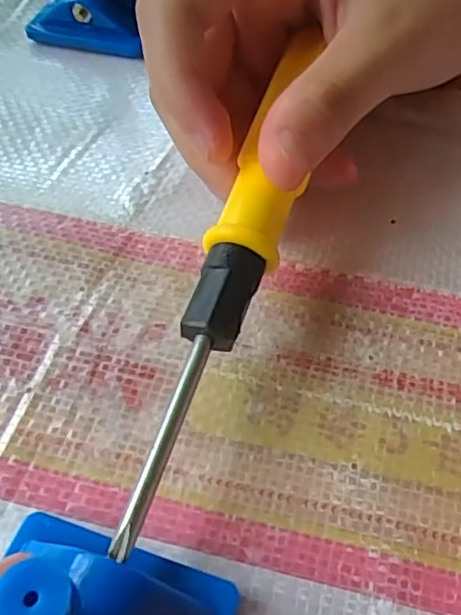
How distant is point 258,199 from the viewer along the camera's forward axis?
142 mm

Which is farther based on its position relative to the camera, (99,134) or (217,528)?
(99,134)

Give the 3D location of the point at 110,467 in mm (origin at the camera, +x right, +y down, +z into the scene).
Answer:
(-25, 34, 138)

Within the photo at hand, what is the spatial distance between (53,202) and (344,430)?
4.14 inches

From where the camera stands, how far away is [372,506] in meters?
0.13

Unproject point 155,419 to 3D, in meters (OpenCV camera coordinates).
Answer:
(-0.016, 0.025, 0.143)

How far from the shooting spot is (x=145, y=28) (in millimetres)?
141

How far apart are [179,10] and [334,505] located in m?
0.11

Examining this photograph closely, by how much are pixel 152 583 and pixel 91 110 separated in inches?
5.94

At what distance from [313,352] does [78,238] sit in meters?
0.07

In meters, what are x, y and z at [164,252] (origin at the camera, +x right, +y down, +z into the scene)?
(-0.018, -0.015, 0.170)

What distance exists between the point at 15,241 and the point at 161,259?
0.128 feet

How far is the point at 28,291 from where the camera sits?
0.537 feet

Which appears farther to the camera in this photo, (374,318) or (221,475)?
(374,318)

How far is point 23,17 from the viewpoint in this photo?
0.24 metres

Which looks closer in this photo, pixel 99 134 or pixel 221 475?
pixel 221 475

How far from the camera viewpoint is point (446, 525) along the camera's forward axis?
5.00 inches

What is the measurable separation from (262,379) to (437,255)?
62 millimetres

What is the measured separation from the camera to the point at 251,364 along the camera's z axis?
0.15 meters

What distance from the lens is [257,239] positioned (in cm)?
13.9

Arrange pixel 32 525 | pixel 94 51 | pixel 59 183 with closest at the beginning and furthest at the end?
1. pixel 32 525
2. pixel 59 183
3. pixel 94 51

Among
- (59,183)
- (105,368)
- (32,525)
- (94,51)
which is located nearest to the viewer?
(32,525)

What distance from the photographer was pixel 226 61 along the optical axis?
16.3 centimetres
